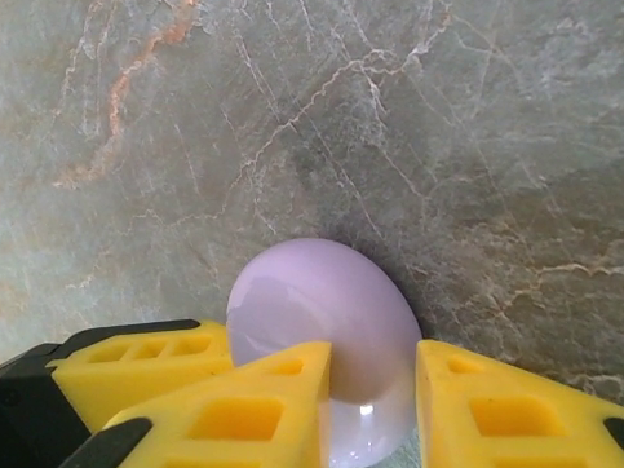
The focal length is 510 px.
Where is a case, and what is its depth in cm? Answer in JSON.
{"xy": [326, 300], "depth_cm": 9.5}
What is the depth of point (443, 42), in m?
0.085
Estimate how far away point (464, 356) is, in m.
0.081
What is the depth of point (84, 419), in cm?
12.9
